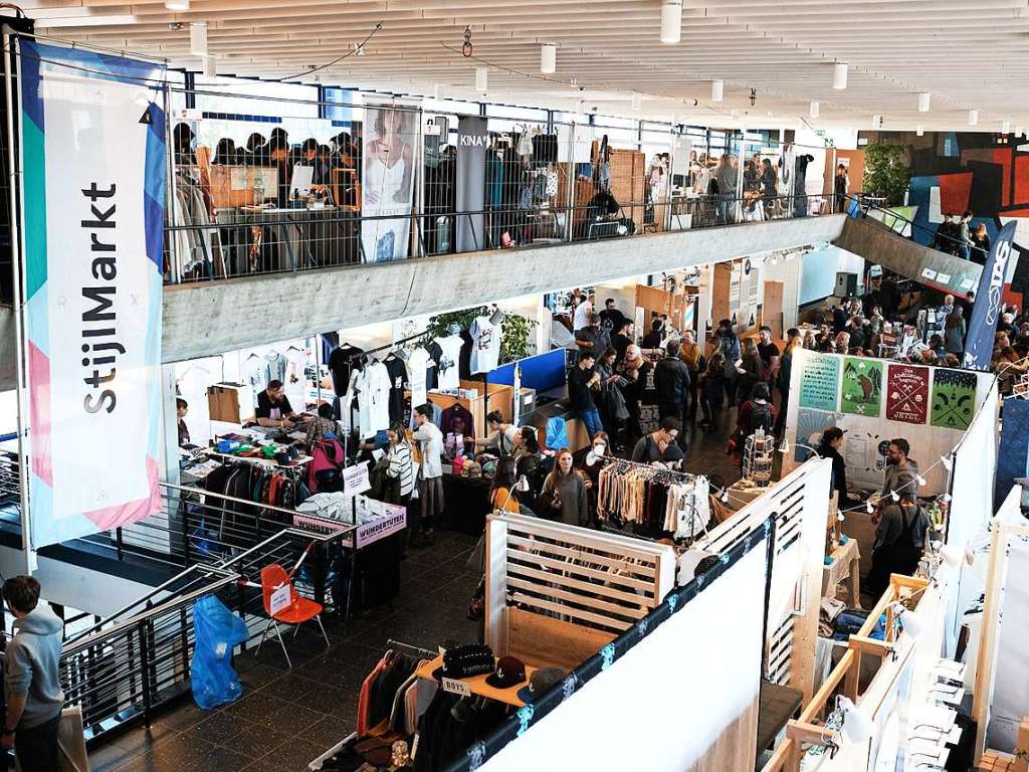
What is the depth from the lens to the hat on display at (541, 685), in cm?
435.9
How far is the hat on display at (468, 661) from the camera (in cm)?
464.5
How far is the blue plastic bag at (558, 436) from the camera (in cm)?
1254.7
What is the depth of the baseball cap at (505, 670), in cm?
456.6
